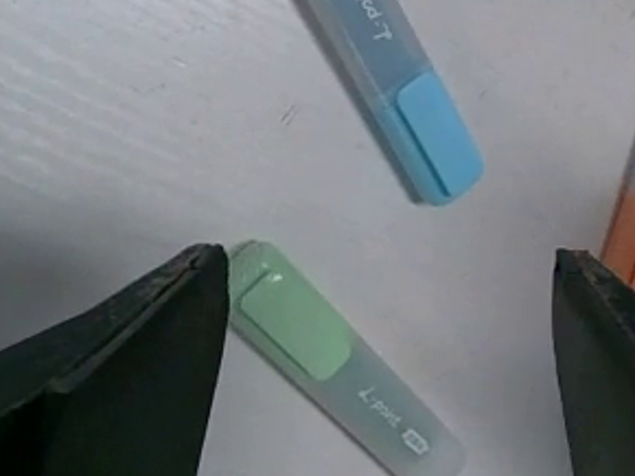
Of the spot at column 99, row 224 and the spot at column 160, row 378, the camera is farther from the spot at column 99, row 224.
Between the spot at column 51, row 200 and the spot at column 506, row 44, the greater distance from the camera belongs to the spot at column 506, row 44.
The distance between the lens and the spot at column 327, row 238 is 27.0 centimetres.
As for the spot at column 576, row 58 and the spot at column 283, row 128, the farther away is the spot at column 576, row 58.
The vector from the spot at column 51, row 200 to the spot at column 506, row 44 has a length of 15.0 centimetres.
